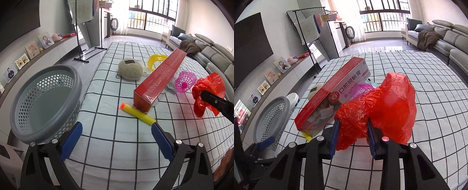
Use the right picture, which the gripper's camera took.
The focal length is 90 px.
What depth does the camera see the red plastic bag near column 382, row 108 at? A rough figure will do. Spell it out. One hundred four millimetres.
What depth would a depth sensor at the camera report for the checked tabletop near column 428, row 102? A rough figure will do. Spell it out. One hundred seventy-nine millimetres.
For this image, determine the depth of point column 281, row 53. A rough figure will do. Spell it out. One thousand fifty-four millimetres.
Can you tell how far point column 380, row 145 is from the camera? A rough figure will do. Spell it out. Sixty-seven millimetres.
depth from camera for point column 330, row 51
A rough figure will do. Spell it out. One thousand seven hundred ninety-nine millimetres.
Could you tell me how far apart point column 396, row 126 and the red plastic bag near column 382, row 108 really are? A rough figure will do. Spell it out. Twenty-eight millimetres.
